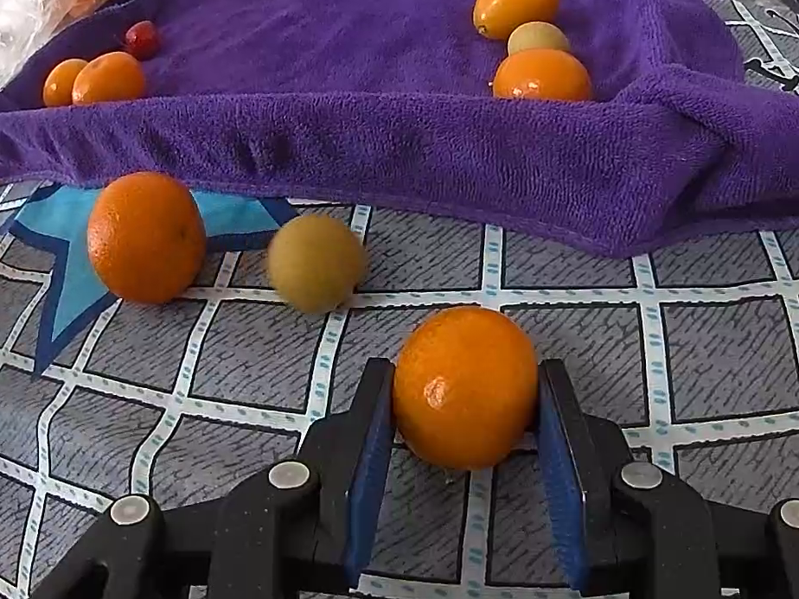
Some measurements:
If you nudge a selection box from the smaller fruit at (111, 78) to the mandarin at (466, 366) on this image using arrow keys, do you press left or right?

right

To back away from the smaller fruit at (111, 78), should the gripper move toward the left or right side of the image?

right

Would an on-camera flash light the mandarin at (466, 366) less strongly than the smaller fruit at (111, 78)?

no

